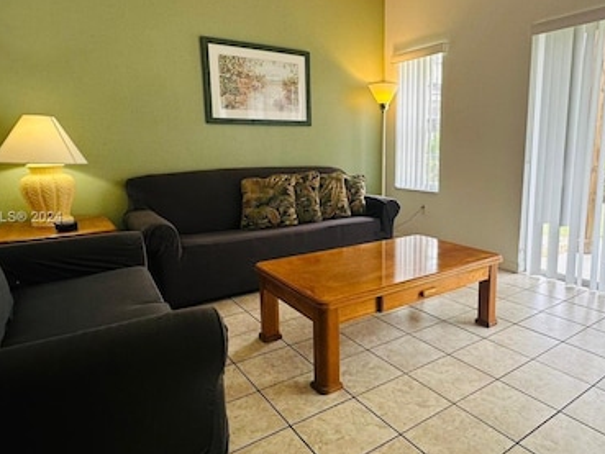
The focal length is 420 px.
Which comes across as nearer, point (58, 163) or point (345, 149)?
point (58, 163)

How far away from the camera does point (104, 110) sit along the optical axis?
3.23 m

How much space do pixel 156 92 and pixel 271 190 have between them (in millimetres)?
1101

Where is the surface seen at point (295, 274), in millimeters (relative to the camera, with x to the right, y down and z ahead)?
(-8, 228, 2077)

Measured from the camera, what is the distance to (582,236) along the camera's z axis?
2.70 metres

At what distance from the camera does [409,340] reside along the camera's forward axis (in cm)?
225

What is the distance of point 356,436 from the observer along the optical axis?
154 centimetres

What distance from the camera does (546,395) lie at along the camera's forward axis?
164 centimetres

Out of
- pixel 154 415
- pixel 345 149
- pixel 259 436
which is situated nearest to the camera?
pixel 154 415

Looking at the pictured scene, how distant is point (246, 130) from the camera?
12.2 ft

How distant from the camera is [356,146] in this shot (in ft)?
14.0

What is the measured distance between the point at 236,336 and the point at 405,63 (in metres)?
3.11

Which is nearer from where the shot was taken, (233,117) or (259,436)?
(259,436)

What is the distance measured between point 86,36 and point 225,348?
9.05 ft

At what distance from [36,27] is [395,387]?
122 inches

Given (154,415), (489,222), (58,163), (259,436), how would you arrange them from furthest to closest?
(489,222), (58,163), (259,436), (154,415)

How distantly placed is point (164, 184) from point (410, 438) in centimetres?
250

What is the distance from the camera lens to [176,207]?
329cm

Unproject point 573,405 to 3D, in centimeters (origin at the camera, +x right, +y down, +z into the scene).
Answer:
(111, 73, 156)

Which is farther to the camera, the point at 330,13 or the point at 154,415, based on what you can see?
the point at 330,13

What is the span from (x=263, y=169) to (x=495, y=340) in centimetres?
233

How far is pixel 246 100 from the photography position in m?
3.65

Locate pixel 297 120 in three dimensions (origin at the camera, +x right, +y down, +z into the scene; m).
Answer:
(0.00, -0.99, 3.90)
